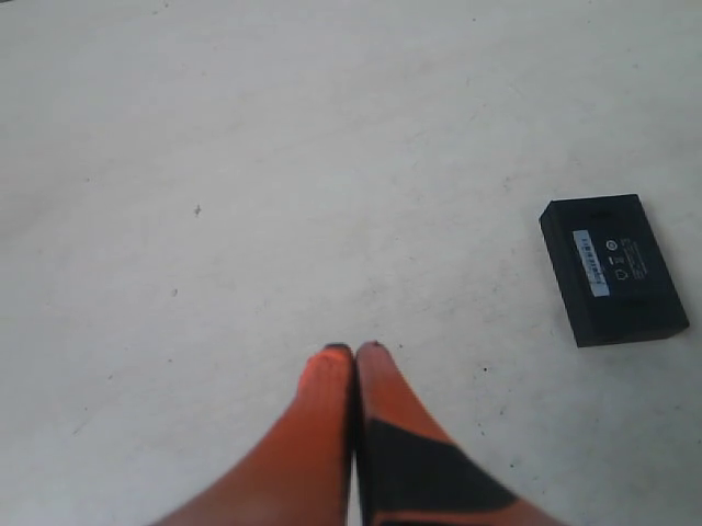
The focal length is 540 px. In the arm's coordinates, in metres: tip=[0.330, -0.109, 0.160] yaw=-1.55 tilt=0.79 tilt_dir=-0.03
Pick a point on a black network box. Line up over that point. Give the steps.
Black network box: at (618, 289)
Spot straight below the gripper: (337, 441)
Error right in the picture ≈ 0.152 m
Error up in the picture ≈ 0.076 m
Picture right, in the arm's axes = (cos(yaw), sin(yaw)) = (cos(-1.55), sin(-1.55)) = (0.021, -1.000)
Picture up, in the arm's axes = (-sin(yaw), cos(yaw)) = (1.000, 0.021)
Move = error right × picture right + error up × picture up = 0.152 × (0.021, -1.000) + 0.076 × (1.000, 0.021) = (0.079, -0.150) m
New position = tip + move = (0.330, -0.109) + (0.079, -0.150) = (0.409, -0.259) m
Length of the move = √(0.079² + (-0.150)²) = 0.170 m
Lined up already (within 0.02 m)? 0.170 ≥ 0.02, so no
